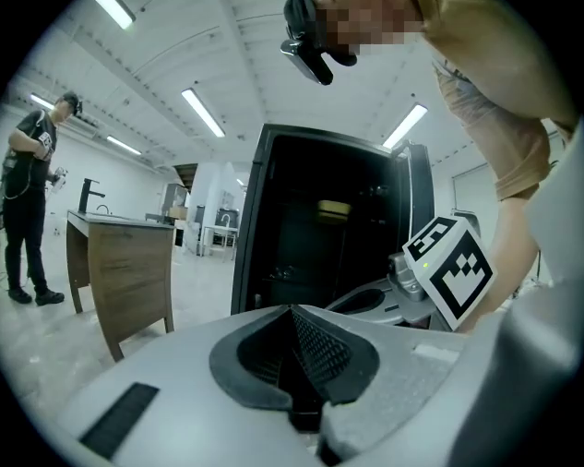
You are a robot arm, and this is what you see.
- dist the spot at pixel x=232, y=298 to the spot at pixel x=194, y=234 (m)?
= 3.788
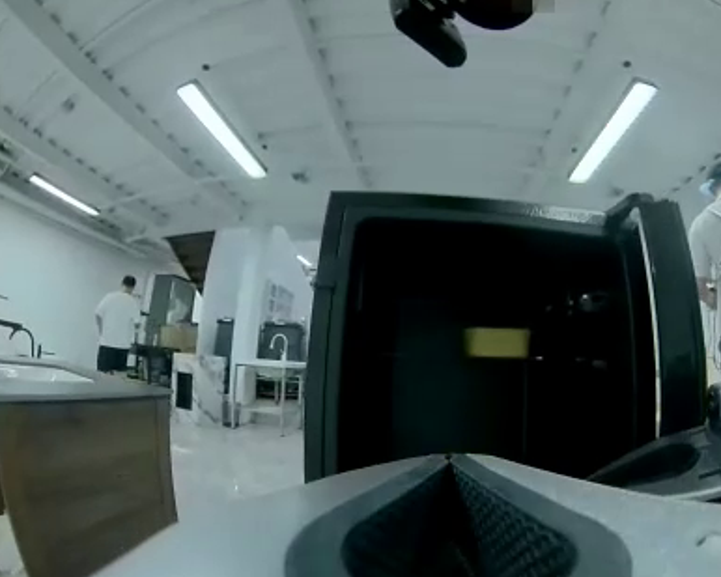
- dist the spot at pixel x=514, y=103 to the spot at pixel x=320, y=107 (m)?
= 1.559
